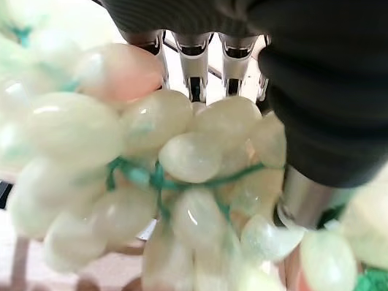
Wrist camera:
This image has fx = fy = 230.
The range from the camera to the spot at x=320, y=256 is 10 cm.
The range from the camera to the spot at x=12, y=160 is 9 cm.
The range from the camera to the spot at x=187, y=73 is 14 cm.
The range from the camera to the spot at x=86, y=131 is 9 cm.
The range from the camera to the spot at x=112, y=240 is 10 cm.
